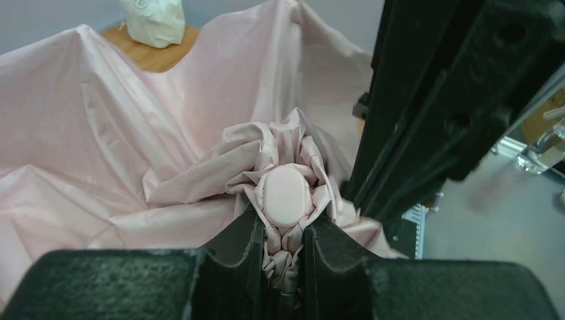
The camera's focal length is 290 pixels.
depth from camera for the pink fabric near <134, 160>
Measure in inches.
Estimated at 7.1 inches.

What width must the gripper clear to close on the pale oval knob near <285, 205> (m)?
About 0.016 metres.

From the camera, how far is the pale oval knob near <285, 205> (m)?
It's 0.100 metres away.

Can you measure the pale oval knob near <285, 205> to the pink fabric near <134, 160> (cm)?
roughly 12.6 centimetres

